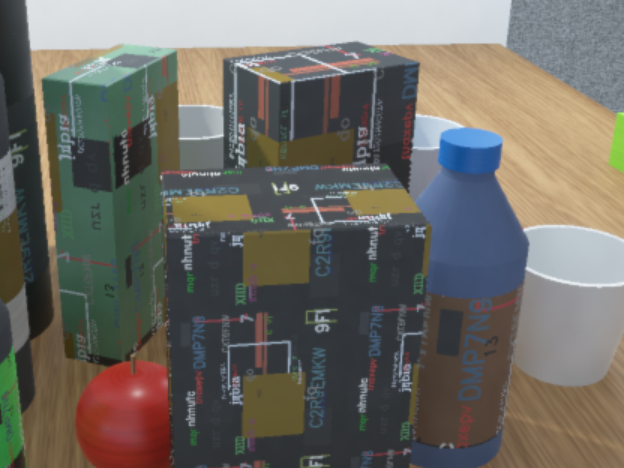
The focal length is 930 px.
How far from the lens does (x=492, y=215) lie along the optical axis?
0.443m

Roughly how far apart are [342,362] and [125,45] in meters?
0.296

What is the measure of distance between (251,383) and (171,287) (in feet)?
0.173

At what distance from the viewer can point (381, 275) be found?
350mm

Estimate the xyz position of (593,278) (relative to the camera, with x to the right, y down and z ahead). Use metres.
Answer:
(0.181, 0.028, 0.597)

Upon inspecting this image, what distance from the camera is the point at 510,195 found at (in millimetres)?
845

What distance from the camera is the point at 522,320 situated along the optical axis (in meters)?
0.560

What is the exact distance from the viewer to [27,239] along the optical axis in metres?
0.567

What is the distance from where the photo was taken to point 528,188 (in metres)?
0.864

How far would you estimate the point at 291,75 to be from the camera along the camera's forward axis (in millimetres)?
541

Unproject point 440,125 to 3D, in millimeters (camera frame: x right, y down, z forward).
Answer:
(99, -84, 713)

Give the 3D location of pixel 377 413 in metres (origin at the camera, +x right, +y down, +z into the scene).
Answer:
(0.027, 0.073, 0.377)

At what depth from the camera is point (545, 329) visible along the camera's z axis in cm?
54.8

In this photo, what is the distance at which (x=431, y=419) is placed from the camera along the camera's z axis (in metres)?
0.476
